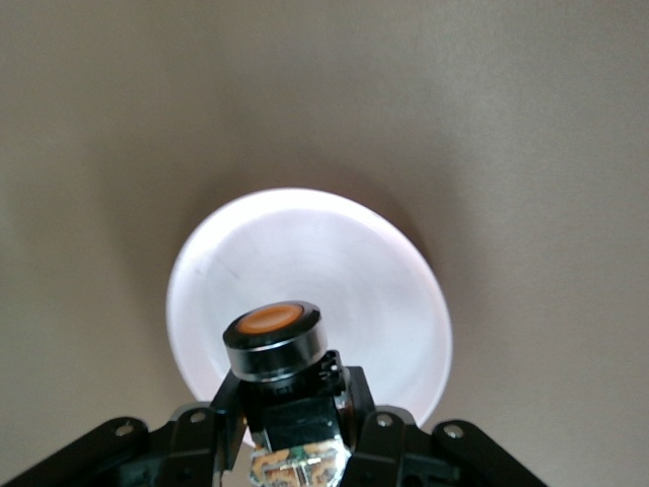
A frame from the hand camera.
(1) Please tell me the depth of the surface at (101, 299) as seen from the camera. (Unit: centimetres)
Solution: 30.3 cm.
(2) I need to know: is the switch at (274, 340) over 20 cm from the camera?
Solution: No.
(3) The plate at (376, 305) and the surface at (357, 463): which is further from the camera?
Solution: The plate at (376, 305).
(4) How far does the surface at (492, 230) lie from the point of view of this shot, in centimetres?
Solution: 22.6 cm.
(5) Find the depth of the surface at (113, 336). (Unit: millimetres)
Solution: 307 mm.
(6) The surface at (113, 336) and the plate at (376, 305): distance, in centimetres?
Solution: 21.2 cm.
